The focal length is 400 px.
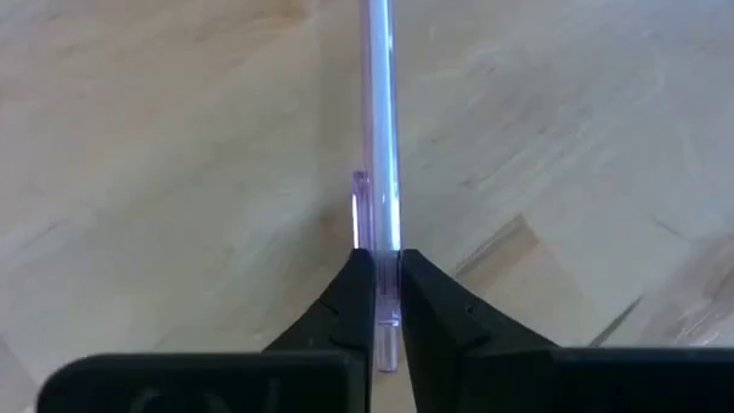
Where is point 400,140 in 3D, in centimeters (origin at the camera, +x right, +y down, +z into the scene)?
(0.9, -1.8, 10.7)

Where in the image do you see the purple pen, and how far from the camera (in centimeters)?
(379, 134), 10.6 centimeters

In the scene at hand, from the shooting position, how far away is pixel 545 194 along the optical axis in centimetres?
11.1

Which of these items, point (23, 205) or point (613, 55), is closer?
point (23, 205)

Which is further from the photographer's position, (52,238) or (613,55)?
(613,55)

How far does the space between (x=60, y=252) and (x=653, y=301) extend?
15.9 centimetres

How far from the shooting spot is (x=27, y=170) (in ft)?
0.316

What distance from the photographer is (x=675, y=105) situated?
11.7 centimetres

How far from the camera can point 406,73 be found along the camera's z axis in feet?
0.357

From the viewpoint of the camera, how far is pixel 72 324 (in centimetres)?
9.5

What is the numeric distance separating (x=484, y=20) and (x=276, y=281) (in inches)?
3.64

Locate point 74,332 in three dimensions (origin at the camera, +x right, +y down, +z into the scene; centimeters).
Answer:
(-7.2, 3.1, 9.5)

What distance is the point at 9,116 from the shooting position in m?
0.097

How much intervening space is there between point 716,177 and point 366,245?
10.5cm

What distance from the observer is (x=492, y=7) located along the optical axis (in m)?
0.113

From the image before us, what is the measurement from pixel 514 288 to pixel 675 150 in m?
0.063

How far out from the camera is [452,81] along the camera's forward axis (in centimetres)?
11.0
